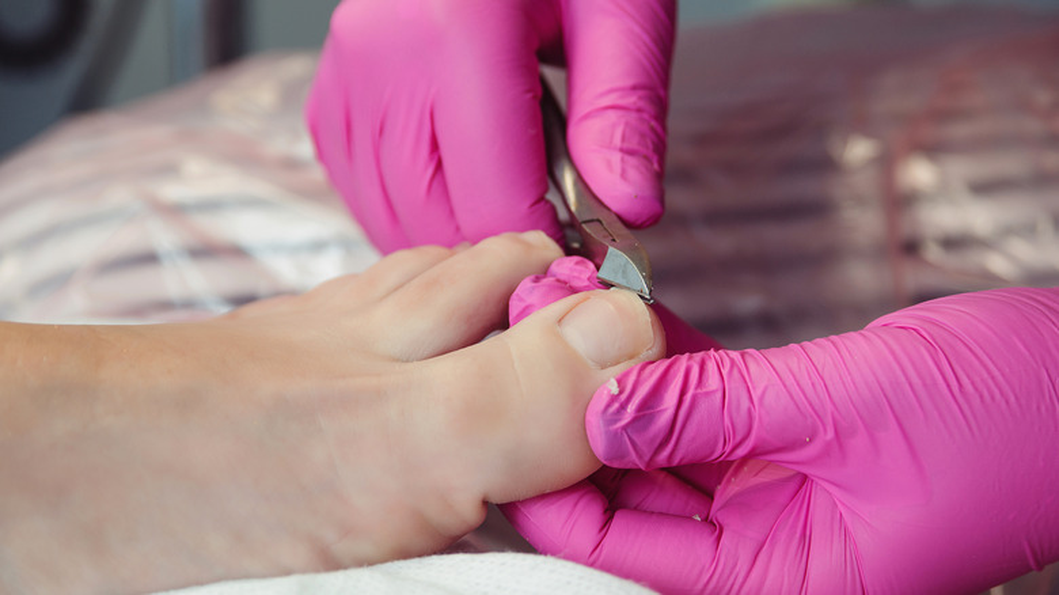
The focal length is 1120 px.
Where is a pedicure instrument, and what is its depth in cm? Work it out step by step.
Pixel: (592, 213)
Endpoints: (541, 80), (644, 300)
Size in the image = √((644 − 541)² + (300 − 80)²) = 243 px
Real size ≈ 5.0 cm
Distance from the camera = focal length × real size / size in the image = 1120 × 5.0 / 243 = 23.0 cm
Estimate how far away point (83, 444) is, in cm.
18.6
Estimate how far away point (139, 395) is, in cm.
19.3
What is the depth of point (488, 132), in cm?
25.3
